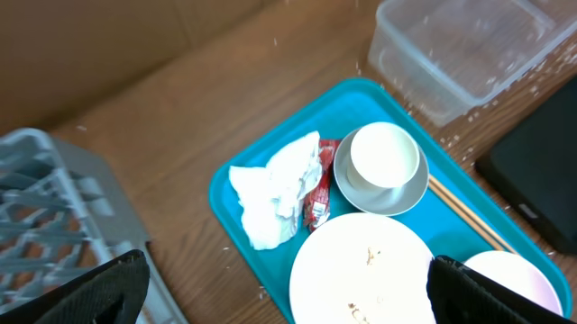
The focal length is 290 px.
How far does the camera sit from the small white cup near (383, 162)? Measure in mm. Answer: 332 millimeters
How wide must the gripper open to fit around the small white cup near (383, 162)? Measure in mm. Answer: 76 millimeters
